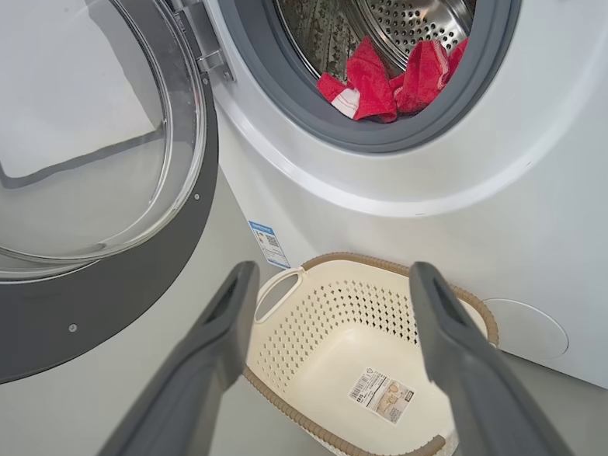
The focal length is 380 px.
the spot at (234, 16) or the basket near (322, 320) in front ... the spot at (234, 16)
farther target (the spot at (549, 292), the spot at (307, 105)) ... the spot at (307, 105)
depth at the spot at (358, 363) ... 55 cm
